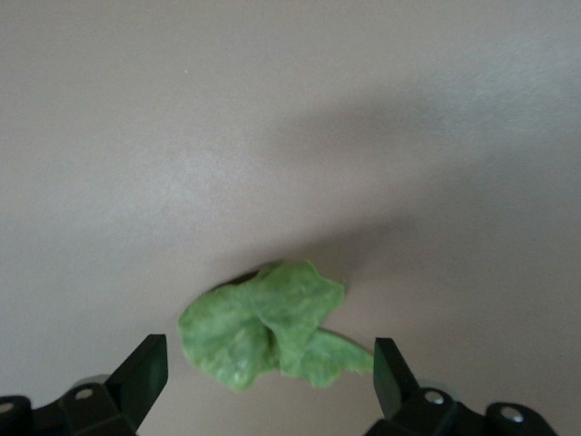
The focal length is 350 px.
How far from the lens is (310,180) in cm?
23.2

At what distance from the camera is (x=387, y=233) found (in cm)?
23.8

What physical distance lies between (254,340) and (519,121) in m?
0.223

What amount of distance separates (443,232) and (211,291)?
0.540 feet

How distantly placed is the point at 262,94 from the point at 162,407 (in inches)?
9.31

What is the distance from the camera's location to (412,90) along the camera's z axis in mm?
222

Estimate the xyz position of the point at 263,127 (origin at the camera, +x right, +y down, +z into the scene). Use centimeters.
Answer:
(-1.9, -6.1, 22.7)

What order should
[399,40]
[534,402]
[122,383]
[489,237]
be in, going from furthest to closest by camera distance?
[534,402] > [489,237] > [399,40] > [122,383]

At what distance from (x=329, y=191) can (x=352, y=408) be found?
0.162 m

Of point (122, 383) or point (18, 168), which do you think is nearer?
point (122, 383)

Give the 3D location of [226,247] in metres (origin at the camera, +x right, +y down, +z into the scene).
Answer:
(-0.046, 0.017, 0.241)

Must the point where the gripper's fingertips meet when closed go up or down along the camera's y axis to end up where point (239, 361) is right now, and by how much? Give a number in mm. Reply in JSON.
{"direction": "down", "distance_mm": 31}

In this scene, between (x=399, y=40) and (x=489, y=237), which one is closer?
(x=399, y=40)

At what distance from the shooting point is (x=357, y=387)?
25.7 cm

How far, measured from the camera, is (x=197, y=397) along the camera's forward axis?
26.0 cm

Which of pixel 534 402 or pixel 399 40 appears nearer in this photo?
pixel 399 40

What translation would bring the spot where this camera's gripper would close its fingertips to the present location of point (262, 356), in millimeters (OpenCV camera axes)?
(-10, 29, 73)

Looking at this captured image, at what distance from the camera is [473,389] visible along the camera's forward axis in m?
0.256

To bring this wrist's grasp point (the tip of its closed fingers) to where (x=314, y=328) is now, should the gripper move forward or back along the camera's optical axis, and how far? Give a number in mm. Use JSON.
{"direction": "forward", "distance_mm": 71}

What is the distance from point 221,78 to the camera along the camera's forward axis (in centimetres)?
22.2

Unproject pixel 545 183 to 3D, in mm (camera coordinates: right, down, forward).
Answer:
(167, -25, 231)

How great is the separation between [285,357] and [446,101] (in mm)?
198

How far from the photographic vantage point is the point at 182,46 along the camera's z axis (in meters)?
0.219

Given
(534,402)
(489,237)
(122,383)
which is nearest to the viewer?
(122,383)

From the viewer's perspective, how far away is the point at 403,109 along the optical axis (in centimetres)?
22.4

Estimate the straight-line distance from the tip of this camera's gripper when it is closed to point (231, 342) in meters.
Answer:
0.076

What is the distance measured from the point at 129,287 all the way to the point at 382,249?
0.178 m
